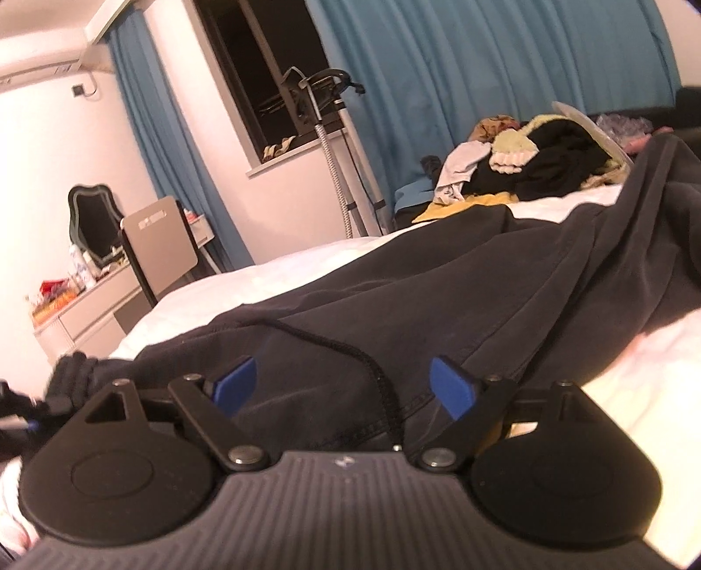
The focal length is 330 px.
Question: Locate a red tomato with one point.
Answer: not visible

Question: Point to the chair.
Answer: (160, 250)

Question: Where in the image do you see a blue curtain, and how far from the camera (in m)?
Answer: (482, 65), 1.06 meters

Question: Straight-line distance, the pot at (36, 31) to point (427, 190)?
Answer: not visible

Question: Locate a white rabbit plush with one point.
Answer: white rabbit plush not visible

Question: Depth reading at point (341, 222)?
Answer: around 1.71 meters

